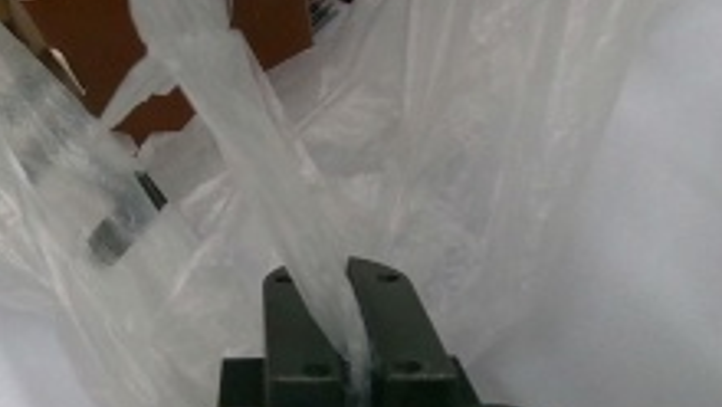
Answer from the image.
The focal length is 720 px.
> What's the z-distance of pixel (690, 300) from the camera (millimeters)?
about 129 mm
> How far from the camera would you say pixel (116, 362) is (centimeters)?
about 10.8 cm
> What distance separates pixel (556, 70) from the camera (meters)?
about 0.143 m
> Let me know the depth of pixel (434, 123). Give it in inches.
about 5.3 in
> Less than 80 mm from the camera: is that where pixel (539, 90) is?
no
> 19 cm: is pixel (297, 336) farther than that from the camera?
no
